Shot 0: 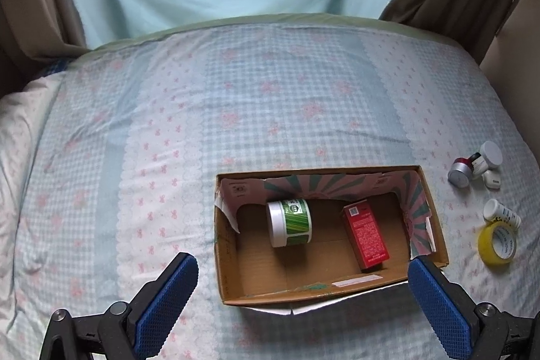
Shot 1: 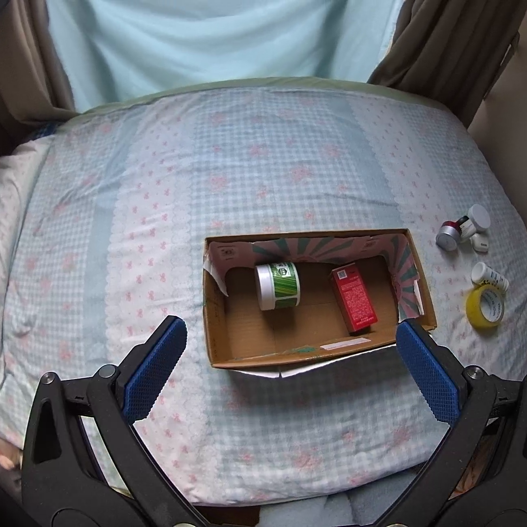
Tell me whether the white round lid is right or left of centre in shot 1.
right

